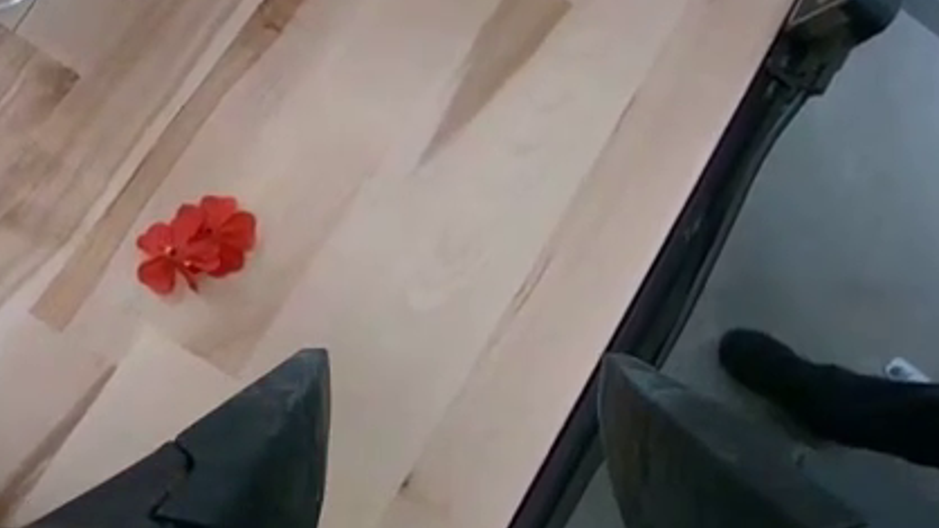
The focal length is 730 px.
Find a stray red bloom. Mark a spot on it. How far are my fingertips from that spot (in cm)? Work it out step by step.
Where the fingertips would meet: at (476, 391), depth: about 11.0 cm
Stray red bloom: at (196, 246), depth: about 31.5 cm
Ahead = object depth - fingertip depth = 31.5 - 11.0 = 20.5 cm
Right of the fingertips: about -10.2 cm
Down from the fingertips: about -2.7 cm
Straight-line distance = sqrt(ahead^2 + right^2 + down^2) = sqrt(20.5^2 + (-10.2)^2 + (-2.7)^2) = 23.1 cm
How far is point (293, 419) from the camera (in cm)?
8.5
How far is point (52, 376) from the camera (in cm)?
30.6
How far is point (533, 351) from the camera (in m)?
0.34
